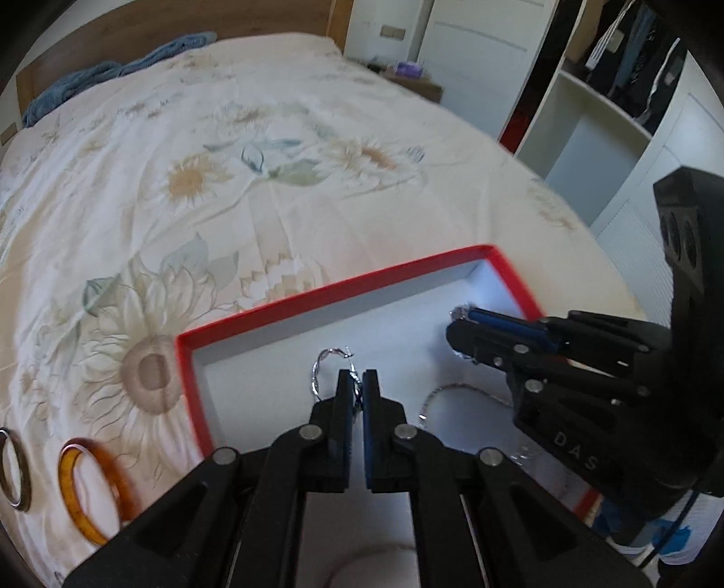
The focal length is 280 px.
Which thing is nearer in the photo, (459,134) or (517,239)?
(517,239)

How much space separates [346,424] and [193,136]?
393mm

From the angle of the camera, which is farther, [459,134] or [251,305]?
[459,134]

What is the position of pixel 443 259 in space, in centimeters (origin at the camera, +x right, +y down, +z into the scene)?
(5.3, -2.8, 16.7)

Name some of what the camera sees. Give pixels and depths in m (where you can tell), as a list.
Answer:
- dark bangle (14, 468)
- amber bangle (93, 491)
- bed (235, 149): 0.262 m

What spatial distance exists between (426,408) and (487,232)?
173 mm

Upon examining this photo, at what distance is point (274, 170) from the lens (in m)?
0.246

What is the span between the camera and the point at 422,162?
30.1 centimetres

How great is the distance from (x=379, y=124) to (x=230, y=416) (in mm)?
417

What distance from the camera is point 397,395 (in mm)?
153

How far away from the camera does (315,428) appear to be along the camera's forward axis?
0.264 ft

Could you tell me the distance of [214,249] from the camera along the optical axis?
0.180 m

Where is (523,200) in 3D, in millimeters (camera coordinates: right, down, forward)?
(210, -133, 291)

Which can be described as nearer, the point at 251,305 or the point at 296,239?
the point at 251,305

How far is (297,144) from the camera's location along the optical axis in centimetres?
28.0

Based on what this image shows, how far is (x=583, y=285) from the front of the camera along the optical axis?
22.8cm

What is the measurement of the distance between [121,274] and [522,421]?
261 millimetres

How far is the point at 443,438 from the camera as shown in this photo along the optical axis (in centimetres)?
14.5
